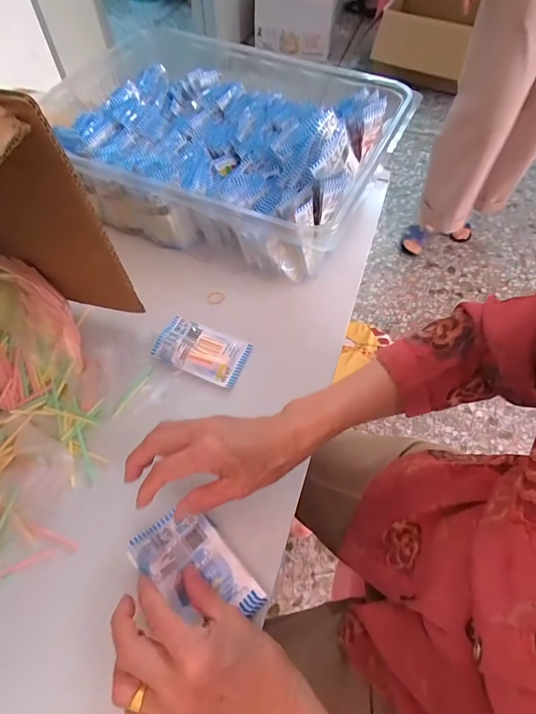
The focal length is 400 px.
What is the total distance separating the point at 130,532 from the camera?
403 millimetres

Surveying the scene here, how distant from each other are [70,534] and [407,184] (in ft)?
6.50

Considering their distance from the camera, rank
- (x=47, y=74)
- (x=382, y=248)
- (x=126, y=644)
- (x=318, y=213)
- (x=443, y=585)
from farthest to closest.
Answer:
(x=382, y=248)
(x=47, y=74)
(x=318, y=213)
(x=443, y=585)
(x=126, y=644)

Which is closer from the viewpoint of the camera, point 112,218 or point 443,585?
point 443,585

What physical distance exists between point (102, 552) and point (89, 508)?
45mm

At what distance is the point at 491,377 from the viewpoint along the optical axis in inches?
13.75

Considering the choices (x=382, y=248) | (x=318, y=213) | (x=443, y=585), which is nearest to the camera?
(x=443, y=585)

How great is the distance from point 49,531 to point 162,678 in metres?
0.18

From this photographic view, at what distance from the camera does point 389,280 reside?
147.4 cm

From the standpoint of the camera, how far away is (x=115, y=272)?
410 millimetres

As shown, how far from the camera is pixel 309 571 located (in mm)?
950

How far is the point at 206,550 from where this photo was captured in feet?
1.16

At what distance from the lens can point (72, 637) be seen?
0.36 metres

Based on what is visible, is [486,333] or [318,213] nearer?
[486,333]

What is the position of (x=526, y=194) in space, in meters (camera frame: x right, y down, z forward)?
(1.163, -0.732, 1.799)

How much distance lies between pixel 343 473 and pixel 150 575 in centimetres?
28.3

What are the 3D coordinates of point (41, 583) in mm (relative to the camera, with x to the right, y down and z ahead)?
(-204, 204, 360)

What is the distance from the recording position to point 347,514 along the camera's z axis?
0.52 meters

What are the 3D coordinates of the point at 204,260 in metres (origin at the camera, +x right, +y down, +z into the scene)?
(-0.089, -0.136, 0.563)

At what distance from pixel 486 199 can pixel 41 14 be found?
1.50 m

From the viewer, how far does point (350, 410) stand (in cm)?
34.9

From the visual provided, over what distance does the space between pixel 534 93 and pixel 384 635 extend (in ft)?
5.16

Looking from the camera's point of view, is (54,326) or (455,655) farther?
(54,326)
